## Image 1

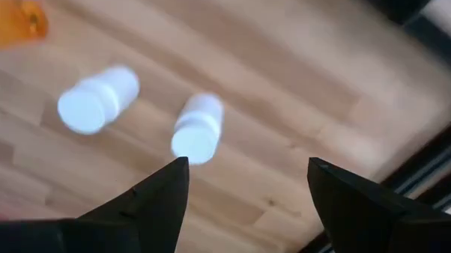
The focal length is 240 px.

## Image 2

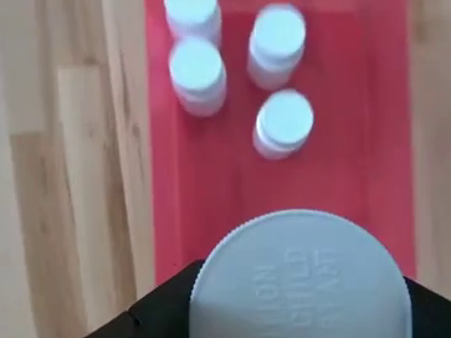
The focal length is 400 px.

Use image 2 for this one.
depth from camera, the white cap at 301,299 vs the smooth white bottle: closer
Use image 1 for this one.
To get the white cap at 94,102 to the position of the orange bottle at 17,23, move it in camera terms 7.5 cm left, 6.7 cm up and 2.1 cm forward.
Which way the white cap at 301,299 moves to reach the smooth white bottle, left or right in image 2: left.
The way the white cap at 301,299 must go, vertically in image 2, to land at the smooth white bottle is up.
